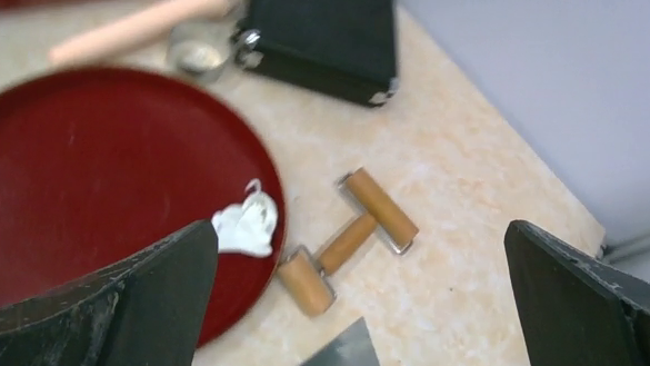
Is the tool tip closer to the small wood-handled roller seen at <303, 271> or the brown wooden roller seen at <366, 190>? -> small wood-handled roller
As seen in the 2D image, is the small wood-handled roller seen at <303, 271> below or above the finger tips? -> Below
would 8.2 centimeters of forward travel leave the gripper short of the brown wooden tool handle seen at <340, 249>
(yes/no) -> Yes
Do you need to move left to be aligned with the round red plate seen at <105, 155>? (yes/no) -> Yes
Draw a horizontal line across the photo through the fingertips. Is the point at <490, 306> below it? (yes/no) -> Yes
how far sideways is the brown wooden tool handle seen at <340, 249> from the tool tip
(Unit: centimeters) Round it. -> left 3
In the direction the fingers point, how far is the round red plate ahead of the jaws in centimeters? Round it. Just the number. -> 23
